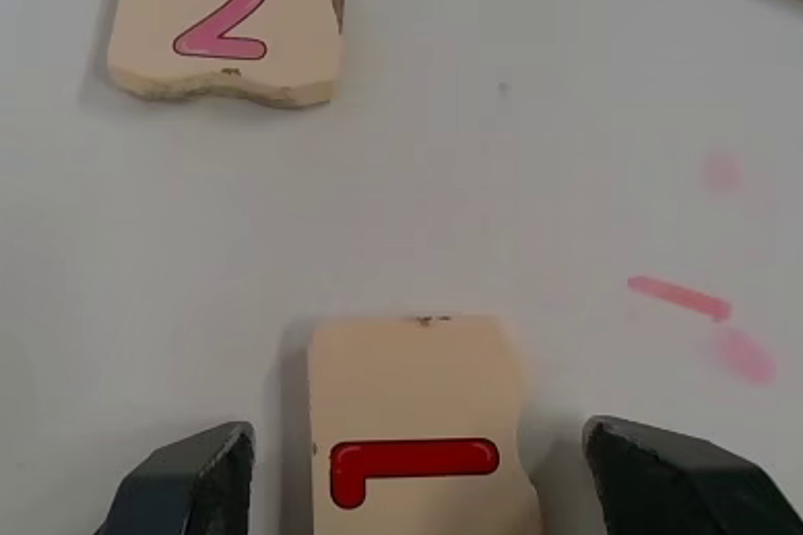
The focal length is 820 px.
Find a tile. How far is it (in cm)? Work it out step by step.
Pixel: (238, 21)
Endpoints: (116, 16), (339, 30)
Size in pixels = √((339 - 116)² + (30 - 16)²) = 223 px
True size ≈ 3.4 cm
Depth = focal length · true size / size in pixels = 820 · 3.4 / 223 = 12.5 cm
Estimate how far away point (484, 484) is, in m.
0.097
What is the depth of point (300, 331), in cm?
10.9
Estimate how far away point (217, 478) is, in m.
0.080
